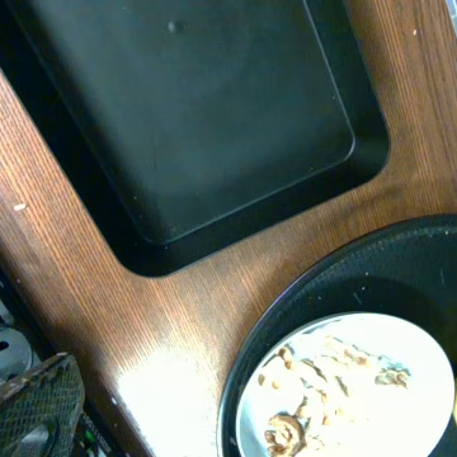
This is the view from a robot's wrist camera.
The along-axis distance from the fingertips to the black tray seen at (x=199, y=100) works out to 0.214m.
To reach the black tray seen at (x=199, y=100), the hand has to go left.
